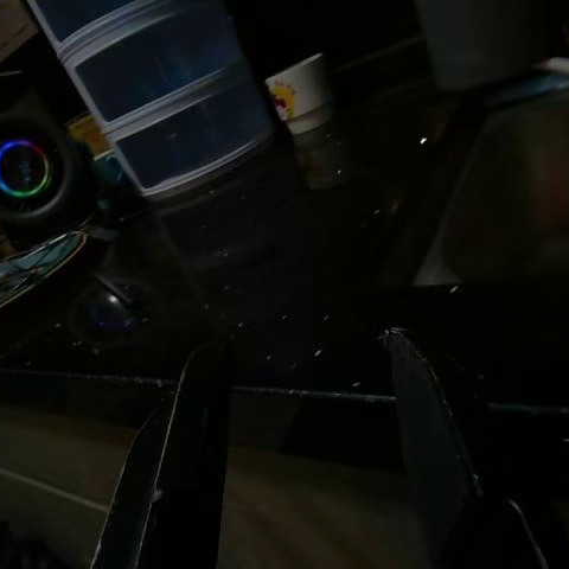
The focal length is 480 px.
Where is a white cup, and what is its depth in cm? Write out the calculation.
Location: (300, 89)
Opposite edges: (293, 66), (317, 126)
Apparent size = sqrt((317 - 293)^2 + (126 - 66)^2) = 65 px
Actual size: about 8.4 cm
Distance = focal length * actual size / apparent size = 480 * 8.4 / 65 = 62.0 cm
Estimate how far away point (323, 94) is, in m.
0.637
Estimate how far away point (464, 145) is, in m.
0.430
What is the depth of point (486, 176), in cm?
43.8
